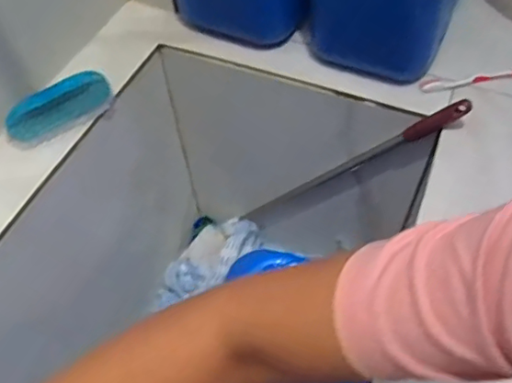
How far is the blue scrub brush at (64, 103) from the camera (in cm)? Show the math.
Edge pixels: (6, 133), (109, 83)
True span across the view ~ 13.5 cm
Span in the image = sqrt((109 - 6)**2 + (133 - 83)**2) = 114 px
Focal length ~ 570 px
Depth = focal length * true span / span in the image = 570 * 13.5 / 114 = 67.5 cm
